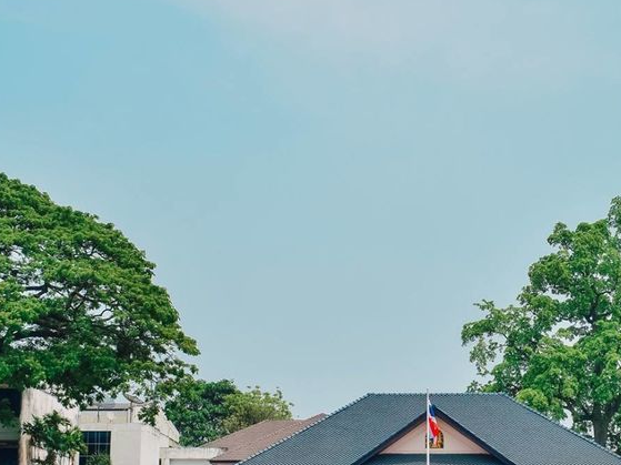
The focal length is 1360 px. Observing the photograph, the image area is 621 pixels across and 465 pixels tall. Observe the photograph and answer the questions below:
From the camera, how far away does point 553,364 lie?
58.4 m

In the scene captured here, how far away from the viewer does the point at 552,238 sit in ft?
201

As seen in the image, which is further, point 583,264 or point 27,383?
point 583,264

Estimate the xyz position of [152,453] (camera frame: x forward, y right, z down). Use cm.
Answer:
(6233, -718, 1010)

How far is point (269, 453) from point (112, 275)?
491 inches

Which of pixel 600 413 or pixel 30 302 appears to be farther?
pixel 600 413

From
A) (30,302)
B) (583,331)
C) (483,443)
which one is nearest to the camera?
(30,302)

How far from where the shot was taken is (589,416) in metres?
60.0

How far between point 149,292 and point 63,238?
11.1ft

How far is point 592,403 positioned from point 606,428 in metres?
1.30

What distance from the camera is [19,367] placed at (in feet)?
139

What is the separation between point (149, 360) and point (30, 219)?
6012 millimetres

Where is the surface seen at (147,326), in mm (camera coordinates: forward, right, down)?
(45161, -5341, 3122)

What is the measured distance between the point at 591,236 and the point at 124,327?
23.6 meters

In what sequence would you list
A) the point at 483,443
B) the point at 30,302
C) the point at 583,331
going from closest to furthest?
the point at 30,302 → the point at 483,443 → the point at 583,331

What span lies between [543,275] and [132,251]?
21283 millimetres

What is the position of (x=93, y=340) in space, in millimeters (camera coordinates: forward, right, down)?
(44467, -6959, 3499)

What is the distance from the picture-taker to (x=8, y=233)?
44.1 meters

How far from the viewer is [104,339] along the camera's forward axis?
1773 inches

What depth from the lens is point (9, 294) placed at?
43.0m

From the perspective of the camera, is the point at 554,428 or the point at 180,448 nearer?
the point at 554,428

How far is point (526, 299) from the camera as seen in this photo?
61.3m

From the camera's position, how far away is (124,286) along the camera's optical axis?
44708 mm
